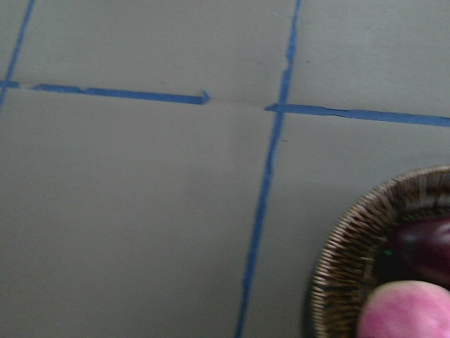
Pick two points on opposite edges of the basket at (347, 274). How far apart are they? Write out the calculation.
Real size ≈ 16.7 cm
Edges: (313, 323), (431, 167)
Apparent size = √((431 − 313)² + (323 − 167)²) = 196 px
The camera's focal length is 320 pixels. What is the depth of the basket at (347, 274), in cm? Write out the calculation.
Depth = focal length × real size ÷ apparent size = 320 × 16.7 ÷ 196 = 27.3 cm
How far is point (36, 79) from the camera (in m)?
0.43
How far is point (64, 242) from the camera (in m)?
0.38
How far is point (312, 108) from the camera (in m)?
0.36
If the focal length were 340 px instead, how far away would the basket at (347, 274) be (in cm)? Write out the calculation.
Depth = focal length × real size ÷ apparent size = 340 × 16.7 ÷ 196 = 29.0 cm
